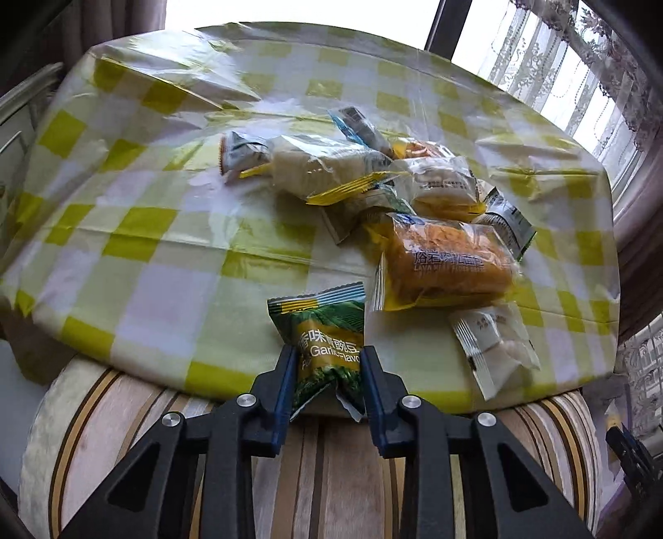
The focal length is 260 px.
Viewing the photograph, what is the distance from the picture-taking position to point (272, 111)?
289 millimetres

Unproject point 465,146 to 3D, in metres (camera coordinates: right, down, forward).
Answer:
(0.224, -0.226, 0.323)

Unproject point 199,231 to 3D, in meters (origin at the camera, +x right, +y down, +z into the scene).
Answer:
(-0.093, -0.040, 0.166)

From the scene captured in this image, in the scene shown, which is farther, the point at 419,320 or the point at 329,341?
the point at 419,320

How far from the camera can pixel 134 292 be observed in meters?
0.132

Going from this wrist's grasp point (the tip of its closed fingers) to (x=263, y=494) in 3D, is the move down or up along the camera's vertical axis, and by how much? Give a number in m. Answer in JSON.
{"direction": "down", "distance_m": 0.056}

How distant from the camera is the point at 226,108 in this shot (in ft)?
0.908

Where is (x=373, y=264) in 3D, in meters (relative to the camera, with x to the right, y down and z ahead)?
(0.032, -0.015, 0.175)

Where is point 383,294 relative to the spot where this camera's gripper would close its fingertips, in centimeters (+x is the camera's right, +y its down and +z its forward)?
(3.4, -3.0, 1.7)

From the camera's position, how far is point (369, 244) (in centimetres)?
18.4

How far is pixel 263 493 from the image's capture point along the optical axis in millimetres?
83

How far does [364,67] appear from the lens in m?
0.334

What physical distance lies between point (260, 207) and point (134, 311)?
120mm

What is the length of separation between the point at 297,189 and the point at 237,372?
12.0 cm

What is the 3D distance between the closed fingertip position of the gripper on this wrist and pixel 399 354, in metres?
0.044

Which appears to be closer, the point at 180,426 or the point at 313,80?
the point at 180,426

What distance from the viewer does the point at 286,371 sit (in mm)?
94

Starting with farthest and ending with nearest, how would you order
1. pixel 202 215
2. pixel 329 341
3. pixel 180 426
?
pixel 202 215
pixel 329 341
pixel 180 426

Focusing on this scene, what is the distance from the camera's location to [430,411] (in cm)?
7.1

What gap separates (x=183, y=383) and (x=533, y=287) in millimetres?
304

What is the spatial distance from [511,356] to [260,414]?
0.499 ft

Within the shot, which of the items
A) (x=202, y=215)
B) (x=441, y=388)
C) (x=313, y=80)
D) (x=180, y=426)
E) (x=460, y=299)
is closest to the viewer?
(x=180, y=426)

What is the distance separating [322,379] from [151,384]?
0.099 meters

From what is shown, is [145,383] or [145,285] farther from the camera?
[145,285]

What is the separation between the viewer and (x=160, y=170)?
0.199 m

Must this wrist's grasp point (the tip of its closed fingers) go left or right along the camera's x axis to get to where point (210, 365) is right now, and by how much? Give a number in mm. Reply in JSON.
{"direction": "left", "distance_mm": 61}

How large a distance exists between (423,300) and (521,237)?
0.165 meters
